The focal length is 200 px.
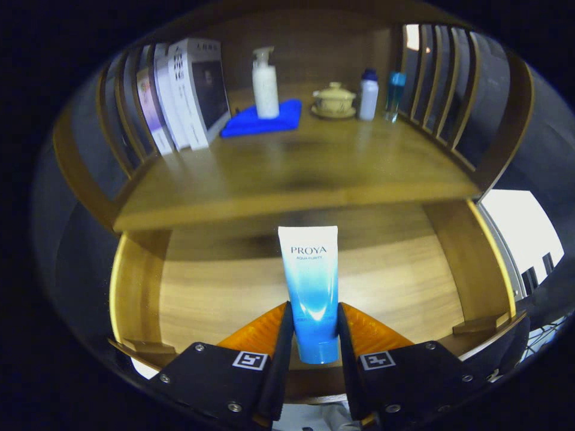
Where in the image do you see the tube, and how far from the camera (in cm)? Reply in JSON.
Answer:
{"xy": [310, 287], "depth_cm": 11.8}

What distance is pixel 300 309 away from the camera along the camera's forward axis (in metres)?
0.119

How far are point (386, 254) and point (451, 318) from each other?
172mm

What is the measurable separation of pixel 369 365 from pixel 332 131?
13.35 inches

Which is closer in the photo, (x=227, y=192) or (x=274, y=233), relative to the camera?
(x=227, y=192)

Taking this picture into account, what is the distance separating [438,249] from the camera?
0.841 feet

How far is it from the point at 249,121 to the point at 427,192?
1.007 feet

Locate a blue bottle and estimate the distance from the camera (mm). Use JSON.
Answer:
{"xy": [396, 94], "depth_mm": 285}

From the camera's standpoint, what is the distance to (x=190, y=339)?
213 millimetres

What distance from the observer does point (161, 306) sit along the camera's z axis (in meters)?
0.250

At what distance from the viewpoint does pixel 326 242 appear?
11.7cm

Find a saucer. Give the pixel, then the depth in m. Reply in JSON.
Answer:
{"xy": [334, 115], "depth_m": 0.316}

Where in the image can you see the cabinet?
(75,173)

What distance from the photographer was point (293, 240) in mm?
120

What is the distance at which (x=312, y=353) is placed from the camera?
0.359 feet

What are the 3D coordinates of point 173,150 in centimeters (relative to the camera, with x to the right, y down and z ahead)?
(-22.7, -14.5, 31.6)

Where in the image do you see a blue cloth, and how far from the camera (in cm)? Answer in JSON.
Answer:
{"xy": [283, 119], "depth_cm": 30.3}

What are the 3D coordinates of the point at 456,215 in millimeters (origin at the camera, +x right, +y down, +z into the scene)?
(251, -3, 213)

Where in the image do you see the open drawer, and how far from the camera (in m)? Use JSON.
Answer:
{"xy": [213, 287], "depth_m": 0.267}

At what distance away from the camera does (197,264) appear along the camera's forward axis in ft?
0.967

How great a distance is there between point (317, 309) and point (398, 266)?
0.656 ft

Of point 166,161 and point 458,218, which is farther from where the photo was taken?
point 166,161

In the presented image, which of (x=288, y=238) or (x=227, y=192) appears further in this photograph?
(x=227, y=192)
